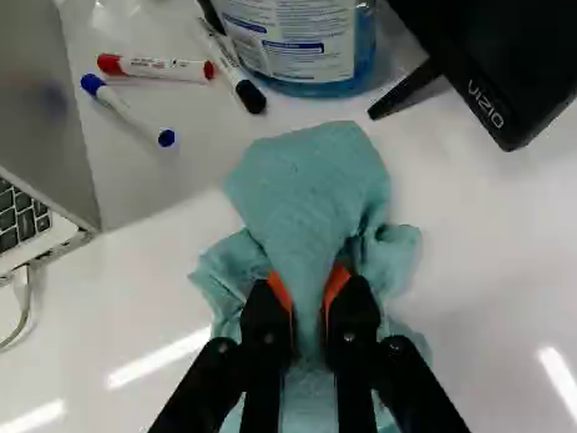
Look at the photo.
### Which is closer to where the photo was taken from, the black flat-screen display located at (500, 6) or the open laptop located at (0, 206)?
the black flat-screen display

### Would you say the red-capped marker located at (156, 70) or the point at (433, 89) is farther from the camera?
the red-capped marker located at (156, 70)

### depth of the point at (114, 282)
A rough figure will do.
25 cm

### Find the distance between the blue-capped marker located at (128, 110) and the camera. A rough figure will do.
28 cm

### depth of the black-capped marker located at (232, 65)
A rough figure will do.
26 cm

